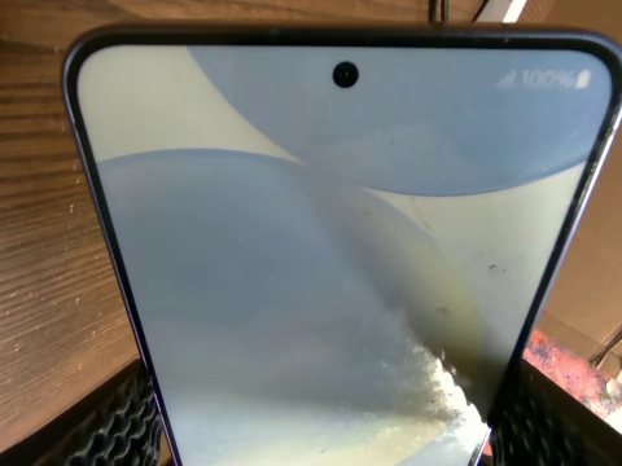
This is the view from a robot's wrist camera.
Input: How far do you reckon the spot at pixel (x=231, y=162) is from the spot at pixel (x=114, y=249)? (in centimetres) Answer in JSON.
Output: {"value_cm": 2.6}
Input: Could you estimate how far the spot at pixel (x=384, y=387) is from the camera? (in centimetres) Answer in JSON.
Output: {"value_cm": 8.8}
Input: Length of the straight line joining the spot at pixel (x=83, y=23) and the spot at pixel (x=319, y=29)? (in centimetres) Answer in JSON.
Output: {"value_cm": 8.5}
Input: the depth at the spot at pixel (x=83, y=23)? (in centimetres) Answer in JSON.
Output: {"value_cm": 10.7}
Input: how far is it the spot at pixel (x=195, y=234) to the spot at pixel (x=384, y=387)
(in centimetres) Answer in JSON.
Output: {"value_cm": 5.1}
